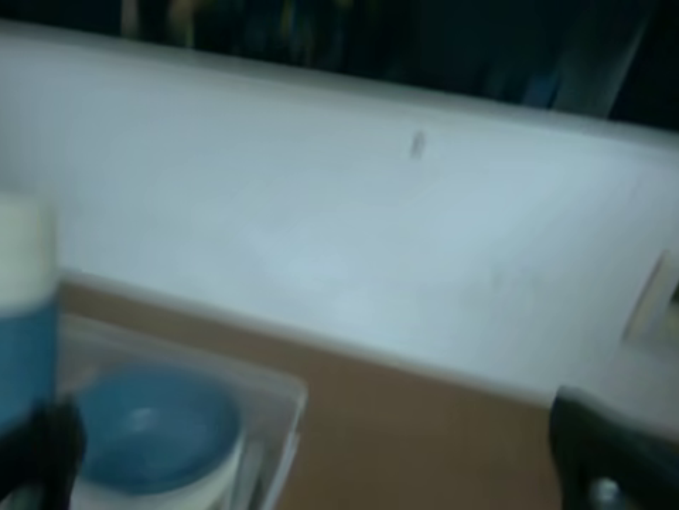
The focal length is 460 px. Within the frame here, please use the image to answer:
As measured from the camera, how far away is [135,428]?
455 millimetres

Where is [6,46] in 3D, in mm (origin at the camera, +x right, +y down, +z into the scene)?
(-510, -320, 657)

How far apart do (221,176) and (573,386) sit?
0.61m

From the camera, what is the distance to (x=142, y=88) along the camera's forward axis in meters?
0.65

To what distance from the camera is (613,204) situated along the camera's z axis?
0.61 metres

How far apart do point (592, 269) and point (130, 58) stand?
70.8 cm

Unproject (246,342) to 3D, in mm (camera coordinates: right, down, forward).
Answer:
(-143, 133, 696)

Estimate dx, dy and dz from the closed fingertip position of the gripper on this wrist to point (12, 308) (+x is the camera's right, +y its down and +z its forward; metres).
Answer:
(-0.245, 0.007, 0.239)

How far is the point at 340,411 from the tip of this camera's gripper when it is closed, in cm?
52.7

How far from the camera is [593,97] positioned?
0.59m

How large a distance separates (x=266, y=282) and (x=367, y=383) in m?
0.22

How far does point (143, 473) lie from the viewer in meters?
0.42

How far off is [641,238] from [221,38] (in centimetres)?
62.2

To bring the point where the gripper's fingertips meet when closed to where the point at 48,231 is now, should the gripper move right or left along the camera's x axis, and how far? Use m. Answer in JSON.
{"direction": "left", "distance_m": 0.233}

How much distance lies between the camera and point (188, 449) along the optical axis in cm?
45.6

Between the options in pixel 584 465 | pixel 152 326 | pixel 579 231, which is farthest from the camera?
pixel 152 326

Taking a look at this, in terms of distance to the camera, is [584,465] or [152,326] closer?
[584,465]

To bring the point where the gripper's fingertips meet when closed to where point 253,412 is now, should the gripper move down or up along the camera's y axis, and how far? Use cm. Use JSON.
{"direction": "down", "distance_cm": 13.6}

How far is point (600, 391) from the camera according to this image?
2.308ft

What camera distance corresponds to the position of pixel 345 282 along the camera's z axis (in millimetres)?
711

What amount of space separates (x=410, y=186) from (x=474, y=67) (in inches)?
6.69

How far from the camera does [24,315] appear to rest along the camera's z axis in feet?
1.12

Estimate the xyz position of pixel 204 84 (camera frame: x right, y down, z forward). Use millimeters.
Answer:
(-192, -241, 634)

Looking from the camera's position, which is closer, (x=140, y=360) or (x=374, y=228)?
(x=140, y=360)

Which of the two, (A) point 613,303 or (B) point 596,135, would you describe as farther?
(A) point 613,303

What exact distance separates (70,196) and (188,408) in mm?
467

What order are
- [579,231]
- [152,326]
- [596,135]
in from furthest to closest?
[152,326], [579,231], [596,135]
